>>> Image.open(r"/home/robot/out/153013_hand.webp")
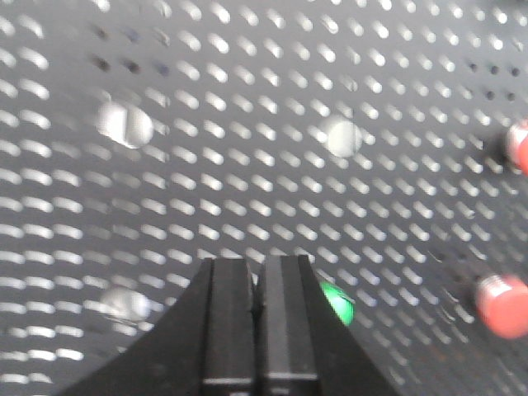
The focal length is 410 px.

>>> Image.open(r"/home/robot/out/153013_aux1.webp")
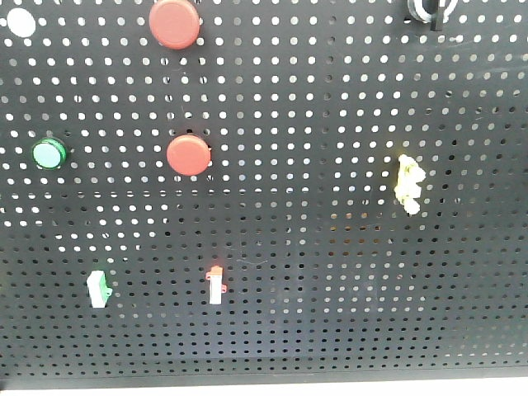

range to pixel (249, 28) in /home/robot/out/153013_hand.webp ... 23.2 cm.
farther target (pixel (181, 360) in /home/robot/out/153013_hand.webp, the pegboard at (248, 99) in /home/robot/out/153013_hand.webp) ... The pegboard at (248, 99) in /home/robot/out/153013_hand.webp.
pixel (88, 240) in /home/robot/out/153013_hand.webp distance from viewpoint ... 24.1 cm.
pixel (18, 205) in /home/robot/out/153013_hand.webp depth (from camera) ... 23.3 cm.
